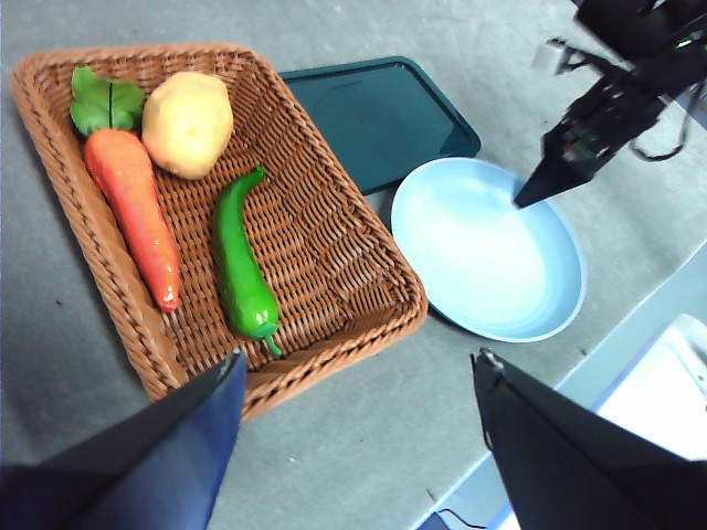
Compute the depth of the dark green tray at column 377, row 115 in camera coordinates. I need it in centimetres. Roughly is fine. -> 54
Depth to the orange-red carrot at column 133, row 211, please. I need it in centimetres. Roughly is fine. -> 33
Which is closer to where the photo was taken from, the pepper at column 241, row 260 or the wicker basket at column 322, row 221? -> pepper
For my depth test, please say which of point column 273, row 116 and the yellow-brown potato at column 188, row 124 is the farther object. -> point column 273, row 116
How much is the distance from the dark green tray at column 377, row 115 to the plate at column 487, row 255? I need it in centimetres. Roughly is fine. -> 19
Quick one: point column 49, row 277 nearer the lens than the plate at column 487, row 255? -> yes
